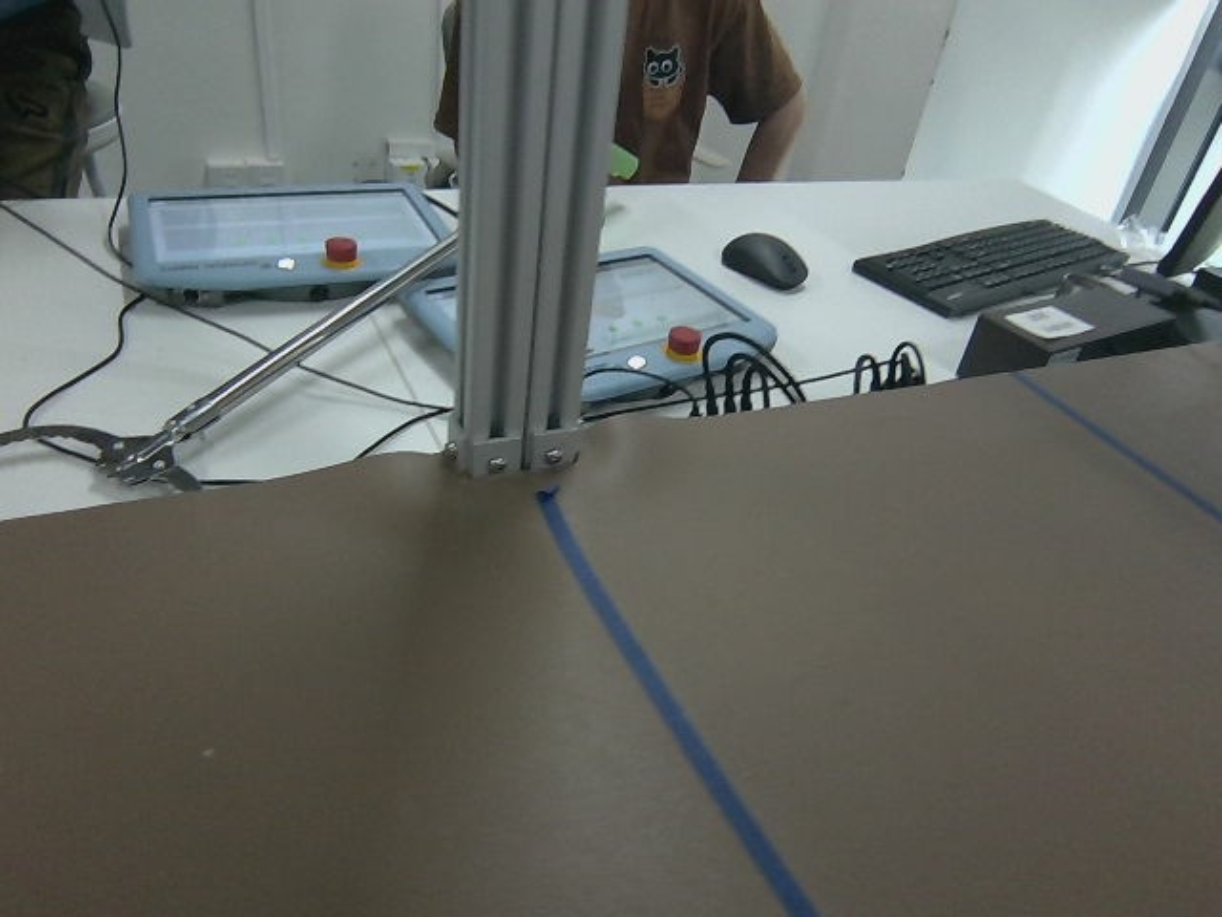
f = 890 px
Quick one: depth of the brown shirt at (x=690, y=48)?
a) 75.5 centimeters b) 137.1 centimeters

b

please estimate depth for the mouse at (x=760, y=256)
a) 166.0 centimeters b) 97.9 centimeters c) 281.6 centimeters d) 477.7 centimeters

b

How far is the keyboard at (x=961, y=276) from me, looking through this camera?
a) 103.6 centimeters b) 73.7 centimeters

a

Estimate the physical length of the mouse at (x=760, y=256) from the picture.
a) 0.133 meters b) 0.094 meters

b

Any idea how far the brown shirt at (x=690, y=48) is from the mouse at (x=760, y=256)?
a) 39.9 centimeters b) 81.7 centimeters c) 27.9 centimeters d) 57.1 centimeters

d

